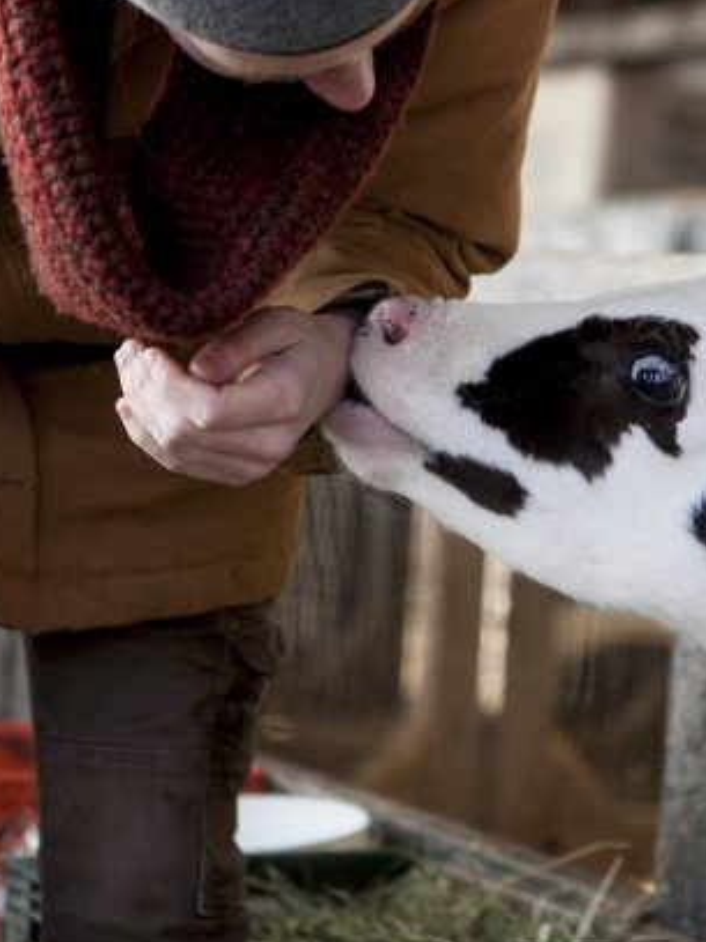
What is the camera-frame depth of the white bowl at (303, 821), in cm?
321.7
